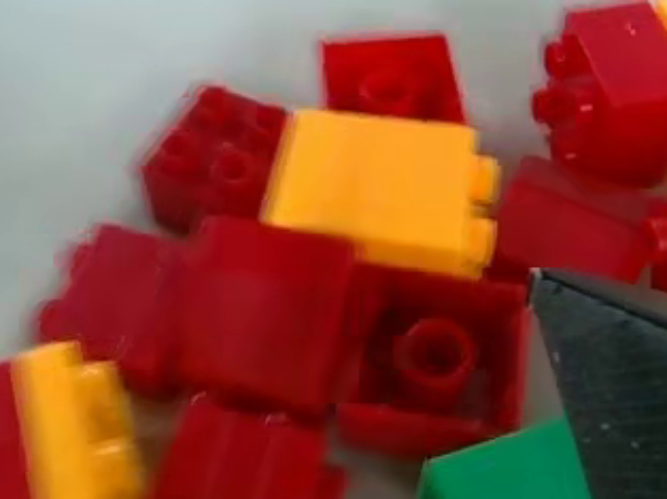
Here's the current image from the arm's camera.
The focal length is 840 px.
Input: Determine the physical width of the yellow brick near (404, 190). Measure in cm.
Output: 4.1
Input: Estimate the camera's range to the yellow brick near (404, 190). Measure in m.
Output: 0.158
